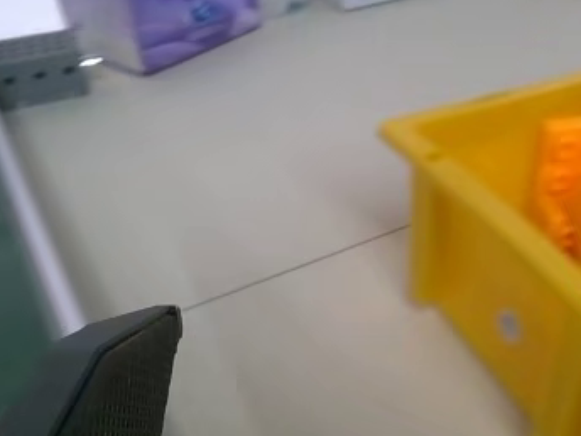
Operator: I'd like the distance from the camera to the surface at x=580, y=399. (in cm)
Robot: 19.2 cm
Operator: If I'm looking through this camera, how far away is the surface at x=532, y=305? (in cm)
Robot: 21.0 cm
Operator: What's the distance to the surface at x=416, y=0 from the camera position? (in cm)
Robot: 60.2 cm
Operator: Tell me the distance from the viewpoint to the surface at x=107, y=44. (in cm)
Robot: 52.8 cm
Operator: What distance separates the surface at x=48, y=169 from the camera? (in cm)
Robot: 41.8 cm
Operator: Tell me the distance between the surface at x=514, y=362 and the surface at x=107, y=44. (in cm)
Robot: 40.9 cm
